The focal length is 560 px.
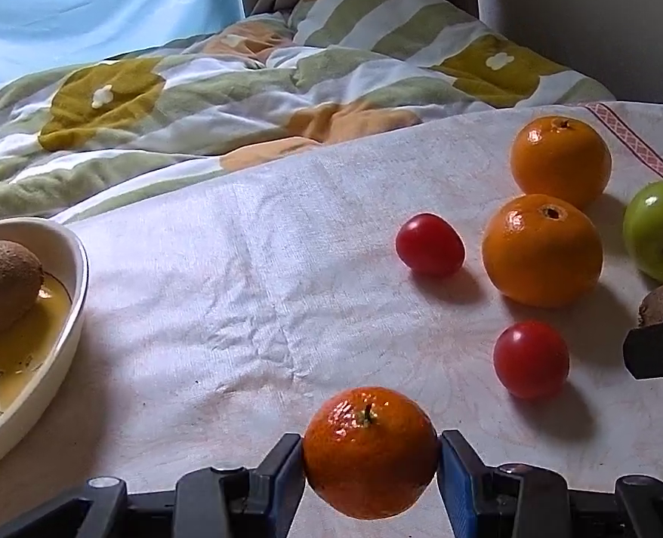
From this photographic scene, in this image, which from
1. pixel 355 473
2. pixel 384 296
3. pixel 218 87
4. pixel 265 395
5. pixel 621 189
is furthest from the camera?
pixel 218 87

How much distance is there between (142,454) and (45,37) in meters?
1.468

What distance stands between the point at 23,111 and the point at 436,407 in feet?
3.508

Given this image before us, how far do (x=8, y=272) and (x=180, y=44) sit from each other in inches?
43.51

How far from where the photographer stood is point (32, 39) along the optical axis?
4.219ft

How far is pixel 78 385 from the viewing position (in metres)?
0.255

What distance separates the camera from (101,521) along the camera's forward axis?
81 mm

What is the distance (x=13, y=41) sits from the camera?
1.267 meters

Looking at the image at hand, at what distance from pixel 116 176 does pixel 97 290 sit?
20.57 inches

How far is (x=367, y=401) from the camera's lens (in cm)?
13.8

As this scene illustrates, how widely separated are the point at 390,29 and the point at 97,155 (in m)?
0.605

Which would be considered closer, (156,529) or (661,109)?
(156,529)

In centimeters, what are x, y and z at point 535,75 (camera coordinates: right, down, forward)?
(31.3, -30.9, 80.8)

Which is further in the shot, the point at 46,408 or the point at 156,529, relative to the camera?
the point at 46,408

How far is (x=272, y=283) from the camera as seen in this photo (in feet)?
0.967

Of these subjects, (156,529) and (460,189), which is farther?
(460,189)

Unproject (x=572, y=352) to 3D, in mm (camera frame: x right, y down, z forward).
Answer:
(109, 37, 238)

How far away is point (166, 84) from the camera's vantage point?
87.5 cm

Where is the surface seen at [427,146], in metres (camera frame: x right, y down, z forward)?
(0.067, -0.087, 0.387)

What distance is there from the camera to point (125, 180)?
77.7 cm

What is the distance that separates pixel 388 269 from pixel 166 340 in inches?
4.71

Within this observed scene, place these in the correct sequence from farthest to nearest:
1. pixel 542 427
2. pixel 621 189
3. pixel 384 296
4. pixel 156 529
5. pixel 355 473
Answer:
pixel 621 189, pixel 384 296, pixel 542 427, pixel 355 473, pixel 156 529

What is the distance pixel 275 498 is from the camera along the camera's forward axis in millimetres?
104
